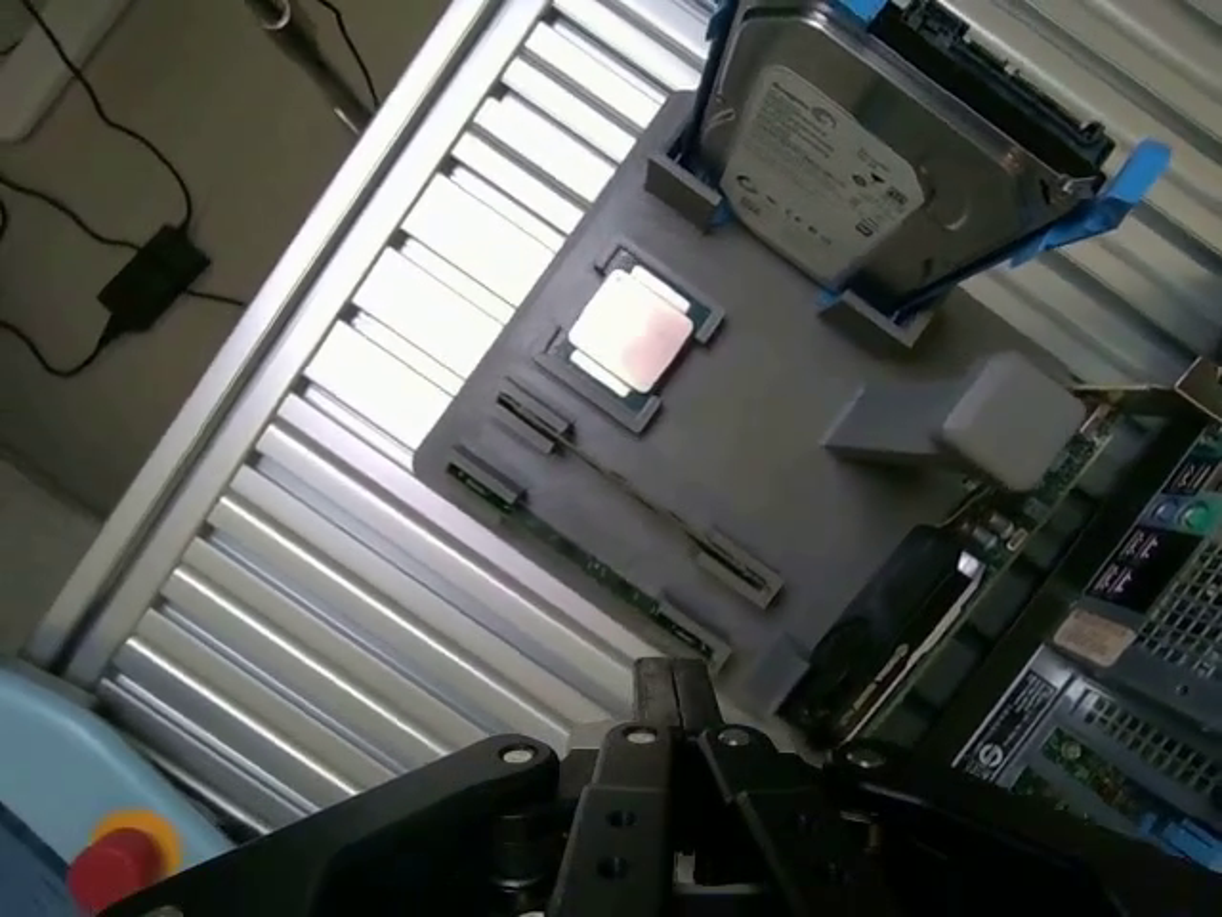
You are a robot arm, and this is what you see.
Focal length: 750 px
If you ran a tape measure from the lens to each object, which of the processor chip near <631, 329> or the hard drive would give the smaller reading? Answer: the hard drive
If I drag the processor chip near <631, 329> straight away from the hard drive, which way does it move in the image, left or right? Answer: left
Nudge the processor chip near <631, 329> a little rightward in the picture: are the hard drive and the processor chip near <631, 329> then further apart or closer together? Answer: closer together
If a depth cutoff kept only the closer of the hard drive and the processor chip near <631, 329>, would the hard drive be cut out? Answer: no
